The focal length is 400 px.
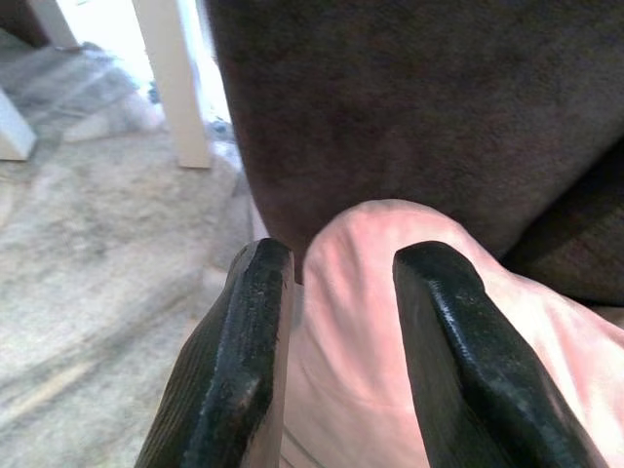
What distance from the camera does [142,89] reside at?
0.734 m

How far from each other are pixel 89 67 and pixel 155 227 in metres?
0.411

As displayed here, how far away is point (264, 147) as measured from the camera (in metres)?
0.252

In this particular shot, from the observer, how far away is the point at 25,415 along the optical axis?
0.444 m

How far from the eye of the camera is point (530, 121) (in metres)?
0.191

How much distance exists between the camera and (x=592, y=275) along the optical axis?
24.3cm

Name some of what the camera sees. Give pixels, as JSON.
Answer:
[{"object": "pillow", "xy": [390, 322]}]

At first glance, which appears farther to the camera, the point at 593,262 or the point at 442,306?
the point at 593,262

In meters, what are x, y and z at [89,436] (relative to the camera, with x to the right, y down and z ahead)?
(-0.246, 0.230, 0.435)

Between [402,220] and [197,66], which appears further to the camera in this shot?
[197,66]

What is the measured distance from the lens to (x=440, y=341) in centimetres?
6.6

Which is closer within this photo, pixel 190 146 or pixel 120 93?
pixel 190 146

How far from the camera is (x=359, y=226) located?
0.211m

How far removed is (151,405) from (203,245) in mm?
216

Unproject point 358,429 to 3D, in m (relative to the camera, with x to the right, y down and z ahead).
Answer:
(0.028, 0.119, 0.233)

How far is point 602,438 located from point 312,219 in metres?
0.210

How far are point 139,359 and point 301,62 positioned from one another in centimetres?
42.7

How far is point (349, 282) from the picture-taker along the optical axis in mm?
213
